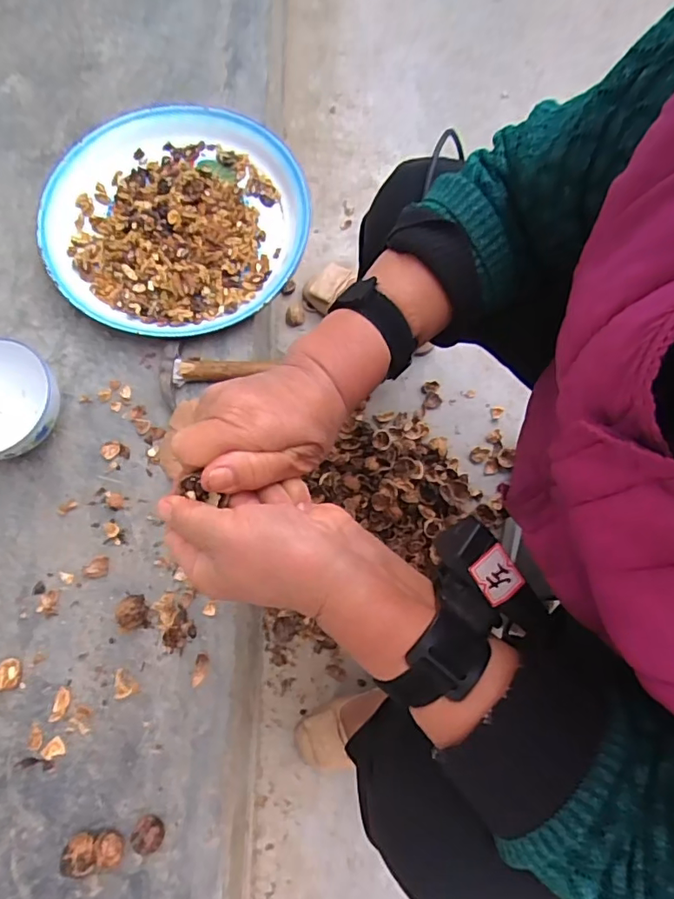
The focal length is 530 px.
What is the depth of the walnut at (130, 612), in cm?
59.0
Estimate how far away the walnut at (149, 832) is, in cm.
53.8
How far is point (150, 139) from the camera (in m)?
0.69
